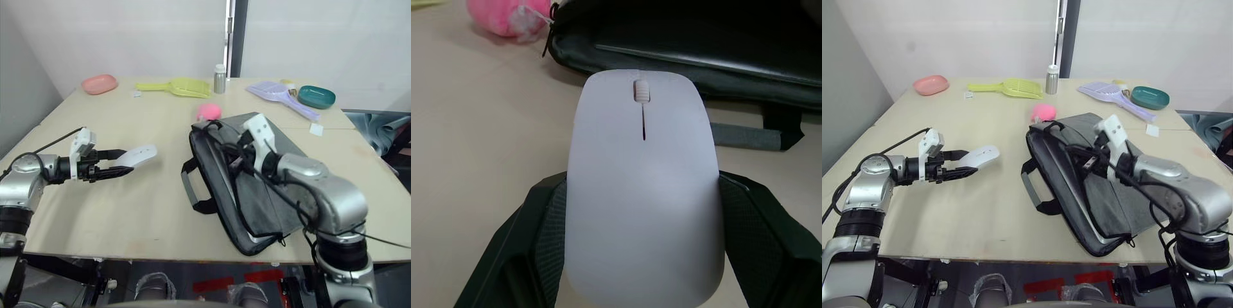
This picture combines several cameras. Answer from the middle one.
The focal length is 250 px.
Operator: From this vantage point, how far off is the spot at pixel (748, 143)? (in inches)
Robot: It's 9 in away.
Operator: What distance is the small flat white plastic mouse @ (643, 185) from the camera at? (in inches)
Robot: Approximately 3 in.
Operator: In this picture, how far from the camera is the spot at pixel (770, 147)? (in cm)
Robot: Its depth is about 22 cm.
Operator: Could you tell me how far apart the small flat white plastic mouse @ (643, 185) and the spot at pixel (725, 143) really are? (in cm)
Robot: 16 cm
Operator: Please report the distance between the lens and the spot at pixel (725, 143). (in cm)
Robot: Around 22 cm.
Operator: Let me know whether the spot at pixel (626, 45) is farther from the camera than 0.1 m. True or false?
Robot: true
